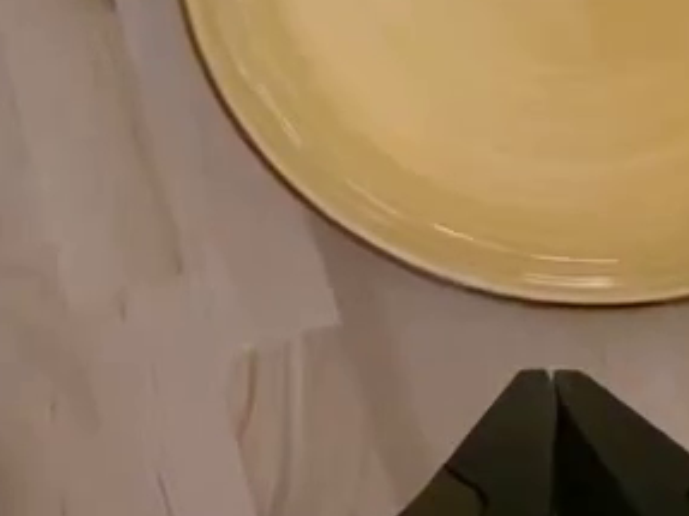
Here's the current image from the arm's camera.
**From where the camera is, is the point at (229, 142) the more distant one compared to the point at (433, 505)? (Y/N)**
Y.

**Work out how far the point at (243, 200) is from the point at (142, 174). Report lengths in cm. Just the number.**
3.8

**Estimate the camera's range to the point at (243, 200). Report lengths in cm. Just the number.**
27.0

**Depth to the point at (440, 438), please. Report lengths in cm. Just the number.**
24.3

